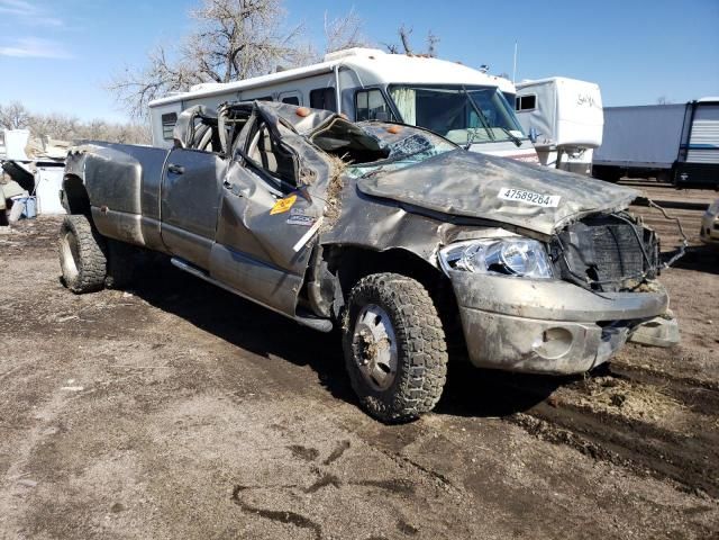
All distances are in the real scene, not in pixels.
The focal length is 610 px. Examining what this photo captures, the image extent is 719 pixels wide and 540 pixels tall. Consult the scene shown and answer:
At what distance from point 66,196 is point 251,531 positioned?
5585 mm

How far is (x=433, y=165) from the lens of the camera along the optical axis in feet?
12.7

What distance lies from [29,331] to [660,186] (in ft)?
81.0

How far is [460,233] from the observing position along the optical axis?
328cm

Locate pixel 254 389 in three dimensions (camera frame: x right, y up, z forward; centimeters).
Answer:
(-71, -81, 411)

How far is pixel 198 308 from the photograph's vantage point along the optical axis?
621cm

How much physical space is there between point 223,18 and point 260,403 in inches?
974

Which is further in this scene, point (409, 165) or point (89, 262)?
point (89, 262)

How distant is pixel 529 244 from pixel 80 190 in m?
5.56

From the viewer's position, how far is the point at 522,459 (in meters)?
3.21

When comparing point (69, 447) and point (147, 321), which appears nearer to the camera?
point (69, 447)

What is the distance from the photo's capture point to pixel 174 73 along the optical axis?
26703mm

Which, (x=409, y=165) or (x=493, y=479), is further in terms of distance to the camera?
(x=409, y=165)

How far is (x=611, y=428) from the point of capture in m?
3.51

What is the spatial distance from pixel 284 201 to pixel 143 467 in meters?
1.91

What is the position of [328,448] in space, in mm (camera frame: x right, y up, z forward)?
(-168, -967, 3303)

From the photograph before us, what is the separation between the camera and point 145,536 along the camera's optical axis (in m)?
2.57

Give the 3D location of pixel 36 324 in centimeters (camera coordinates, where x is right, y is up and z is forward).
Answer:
(-300, -51, 564)

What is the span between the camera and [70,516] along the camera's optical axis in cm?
270

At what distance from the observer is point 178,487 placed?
293cm

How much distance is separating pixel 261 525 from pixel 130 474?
0.84 m

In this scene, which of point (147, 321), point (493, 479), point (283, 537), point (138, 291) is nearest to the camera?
point (283, 537)

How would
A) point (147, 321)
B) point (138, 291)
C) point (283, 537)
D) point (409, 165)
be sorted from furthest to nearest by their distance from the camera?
1. point (138, 291)
2. point (147, 321)
3. point (409, 165)
4. point (283, 537)
